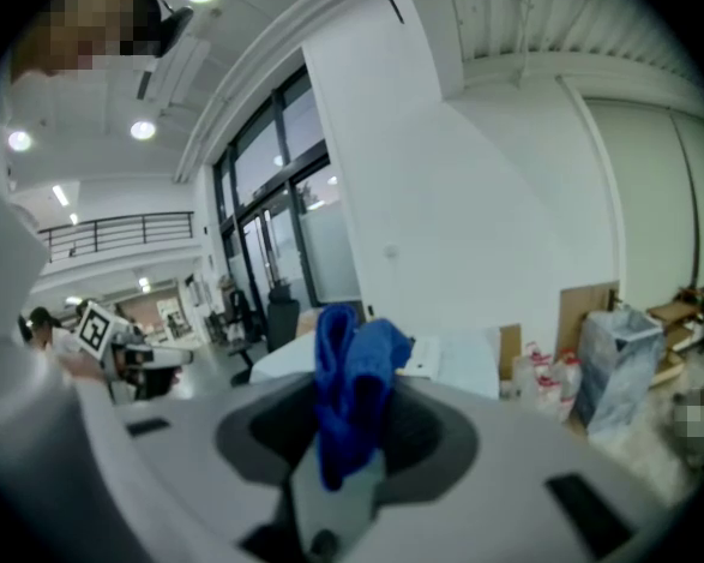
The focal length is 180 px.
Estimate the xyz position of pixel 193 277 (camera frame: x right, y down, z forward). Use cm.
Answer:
(-426.4, -10.9, 390.0)

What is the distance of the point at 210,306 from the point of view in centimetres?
364.3

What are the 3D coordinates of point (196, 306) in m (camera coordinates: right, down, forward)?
(-4.026, 0.644, 3.740)

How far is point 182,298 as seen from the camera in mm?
3633

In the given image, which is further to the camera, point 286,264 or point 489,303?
point 286,264

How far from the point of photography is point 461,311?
4.364ft

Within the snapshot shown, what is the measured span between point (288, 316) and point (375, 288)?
83.5 centimetres

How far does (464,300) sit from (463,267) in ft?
0.883

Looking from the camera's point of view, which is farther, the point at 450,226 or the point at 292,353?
the point at 450,226

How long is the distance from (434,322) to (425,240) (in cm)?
69.8

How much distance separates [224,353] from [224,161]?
4391mm

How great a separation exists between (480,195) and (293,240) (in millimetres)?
2373

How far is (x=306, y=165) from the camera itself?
2063 millimetres

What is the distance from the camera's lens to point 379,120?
132.3 cm

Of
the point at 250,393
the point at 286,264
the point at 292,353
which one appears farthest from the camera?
the point at 286,264

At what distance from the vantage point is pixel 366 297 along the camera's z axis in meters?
1.762

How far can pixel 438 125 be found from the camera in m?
1.107

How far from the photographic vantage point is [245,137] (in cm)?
285.9

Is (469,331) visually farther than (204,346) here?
No

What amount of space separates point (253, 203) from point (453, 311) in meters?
3.359

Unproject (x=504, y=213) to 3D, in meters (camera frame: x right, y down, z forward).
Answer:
(1.104, -0.497, 1.036)

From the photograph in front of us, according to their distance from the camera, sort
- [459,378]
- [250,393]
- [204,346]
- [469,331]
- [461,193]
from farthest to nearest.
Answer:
[204,346], [461,193], [469,331], [459,378], [250,393]

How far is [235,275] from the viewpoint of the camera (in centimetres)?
367.1
